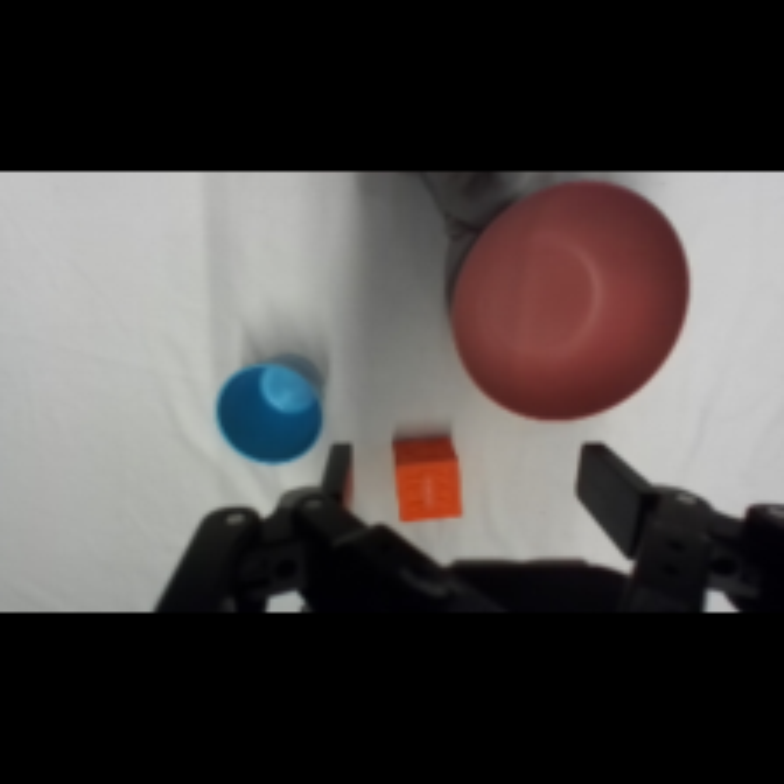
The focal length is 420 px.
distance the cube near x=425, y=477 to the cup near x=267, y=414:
15.2 cm
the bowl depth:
36.7 cm
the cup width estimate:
8.6 cm
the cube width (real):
5.4 cm
